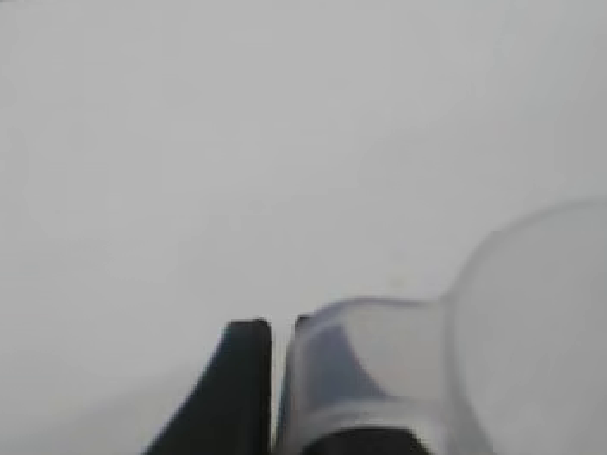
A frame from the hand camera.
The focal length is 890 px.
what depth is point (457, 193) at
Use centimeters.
Approximately 24.2 centimeters.
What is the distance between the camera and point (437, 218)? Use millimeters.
Approximately 235 millimeters.
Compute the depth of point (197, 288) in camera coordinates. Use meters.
Approximately 0.216 meters.
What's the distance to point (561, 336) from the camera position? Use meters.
Approximately 0.214 meters.
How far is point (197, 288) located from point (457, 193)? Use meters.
Approximately 0.076 meters.
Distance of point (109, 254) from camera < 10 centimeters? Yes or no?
No.
